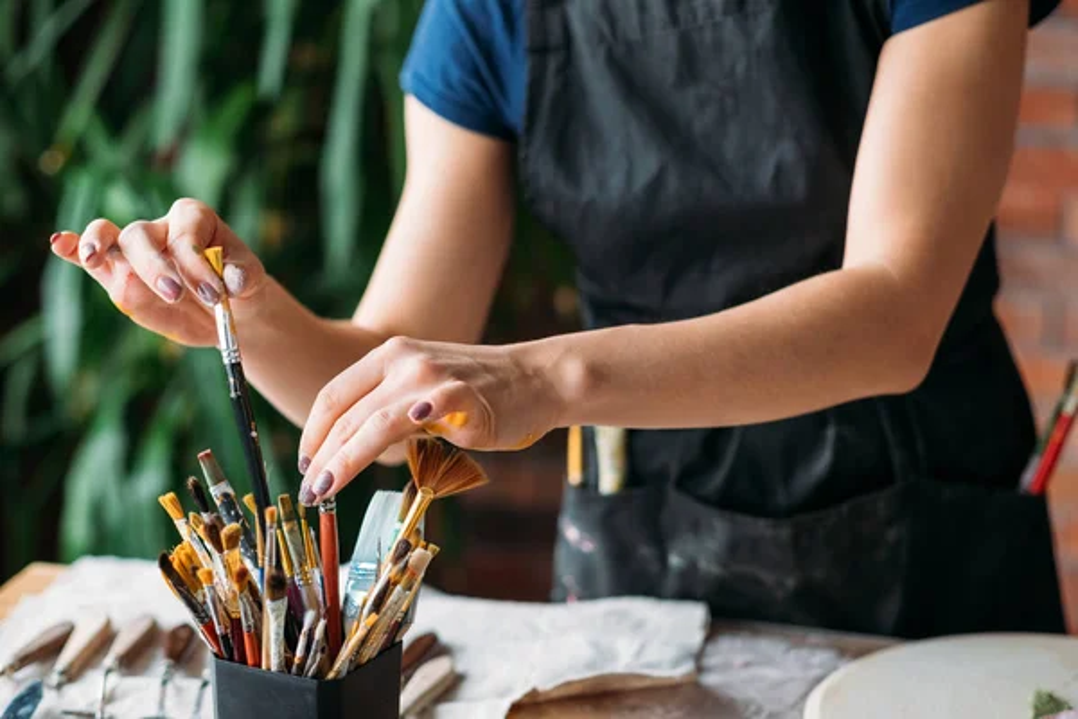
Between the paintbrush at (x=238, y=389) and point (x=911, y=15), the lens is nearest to the paintbrush at (x=238, y=389).
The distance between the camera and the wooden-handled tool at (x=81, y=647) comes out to 1.30 metres.
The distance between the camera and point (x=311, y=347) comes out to 1.35 metres.
